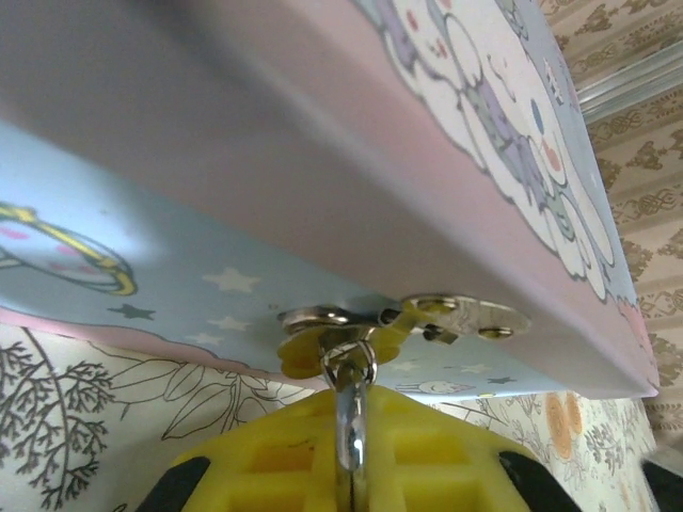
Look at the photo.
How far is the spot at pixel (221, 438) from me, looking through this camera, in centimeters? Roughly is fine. approximately 7 cm
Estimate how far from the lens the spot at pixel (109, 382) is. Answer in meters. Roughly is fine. approximately 0.08 m
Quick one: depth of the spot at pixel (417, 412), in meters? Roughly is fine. approximately 0.08 m
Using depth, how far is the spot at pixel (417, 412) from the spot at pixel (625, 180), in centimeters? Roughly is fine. approximately 70 cm
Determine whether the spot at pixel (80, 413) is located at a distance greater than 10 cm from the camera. no
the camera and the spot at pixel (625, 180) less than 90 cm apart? yes
